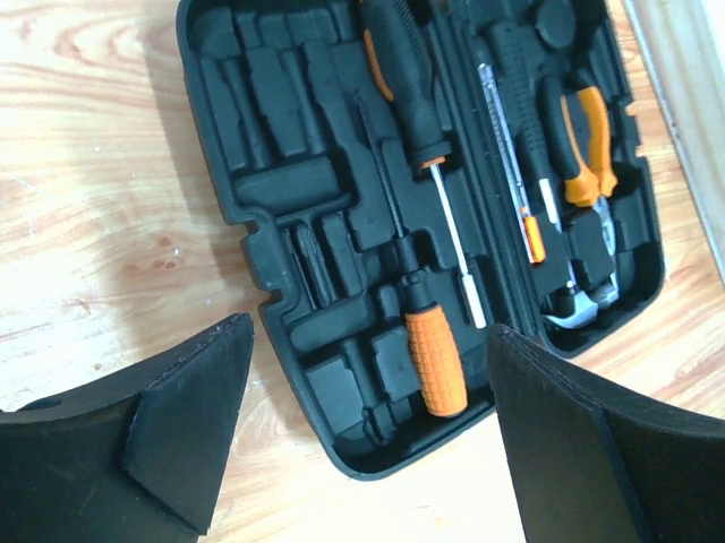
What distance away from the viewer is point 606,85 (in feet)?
1.03

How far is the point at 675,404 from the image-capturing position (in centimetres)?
39.9

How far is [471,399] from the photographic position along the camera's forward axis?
264 mm

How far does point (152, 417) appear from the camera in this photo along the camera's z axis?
0.08 m

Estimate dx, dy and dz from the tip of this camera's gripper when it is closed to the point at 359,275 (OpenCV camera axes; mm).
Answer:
(-4, -19, 83)

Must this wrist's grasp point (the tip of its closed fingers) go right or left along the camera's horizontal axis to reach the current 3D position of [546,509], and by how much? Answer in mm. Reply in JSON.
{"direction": "right", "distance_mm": 40}

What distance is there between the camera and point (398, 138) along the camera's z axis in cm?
24.3

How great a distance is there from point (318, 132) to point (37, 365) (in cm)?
16.6

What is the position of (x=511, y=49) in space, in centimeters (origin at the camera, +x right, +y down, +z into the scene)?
(9.1, -14.6, 28.2)

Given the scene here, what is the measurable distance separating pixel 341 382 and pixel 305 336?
3.0 cm

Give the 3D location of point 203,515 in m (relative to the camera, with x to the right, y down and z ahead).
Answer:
(-0.042, 0.060, 0.110)

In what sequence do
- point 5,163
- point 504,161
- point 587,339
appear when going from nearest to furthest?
1. point 5,163
2. point 504,161
3. point 587,339

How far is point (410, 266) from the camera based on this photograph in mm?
241

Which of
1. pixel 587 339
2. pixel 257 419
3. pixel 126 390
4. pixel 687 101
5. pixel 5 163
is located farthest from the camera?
pixel 687 101

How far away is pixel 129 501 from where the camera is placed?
3.00 inches

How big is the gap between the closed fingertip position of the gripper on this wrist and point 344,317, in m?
0.09

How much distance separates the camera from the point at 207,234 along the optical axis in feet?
0.72

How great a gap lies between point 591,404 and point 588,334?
9.75 inches

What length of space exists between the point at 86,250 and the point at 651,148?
1.418ft

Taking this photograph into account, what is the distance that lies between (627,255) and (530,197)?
108mm

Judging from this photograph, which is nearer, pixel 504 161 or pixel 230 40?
pixel 230 40

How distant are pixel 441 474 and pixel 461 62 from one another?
0.25 meters

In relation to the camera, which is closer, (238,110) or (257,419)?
(238,110)

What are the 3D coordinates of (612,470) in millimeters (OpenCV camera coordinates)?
(39, 31, 70)

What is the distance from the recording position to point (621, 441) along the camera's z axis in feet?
0.22

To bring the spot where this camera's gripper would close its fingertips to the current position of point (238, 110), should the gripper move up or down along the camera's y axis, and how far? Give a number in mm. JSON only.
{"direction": "up", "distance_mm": 95}
